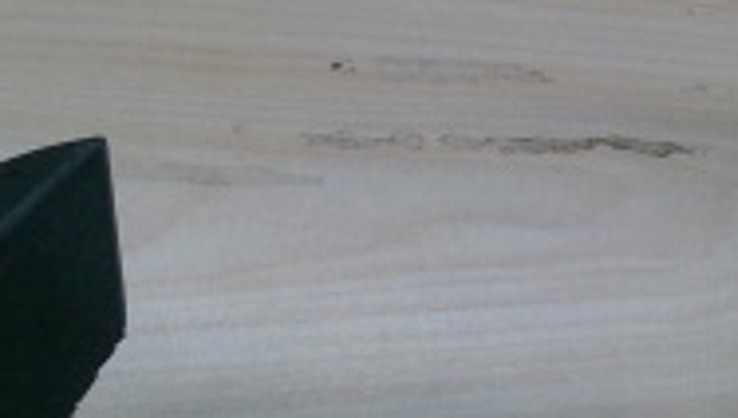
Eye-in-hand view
Operator: Please estimate how far the surface at (286, 132) lies from the surface at (345, 163). Answer in millimetres. Roughly is fine. Reply in plain English.
Robot: 16 millimeters
Operator: Tell me which of the surface at (215, 61) and the surface at (345, 270) is more distant from the lens. Reply in plain English.
Robot: Probably the surface at (215, 61).
Operator: So how far away from us is the surface at (345, 163) in this picture (millimetres)? Roughly is fine. Reply in plain English.
Robot: Its depth is about 202 millimeters.
Operator: depth of the surface at (286, 132)
Answer in millimetres. Roughly is fine. Reply in plain English.
Robot: Looks like 205 millimeters.
Operator: I'd like the distance from the camera to the surface at (128, 151). Answer in millimetres. Roughly is fine. Reply in plain English.
Robot: Somewhere near 196 millimeters.
Operator: how far away is the surface at (345, 171) from the camera in this shot
Answer in millimetres. Roughly is fine. Reply in plain English.
Robot: Somewhere near 201 millimeters.
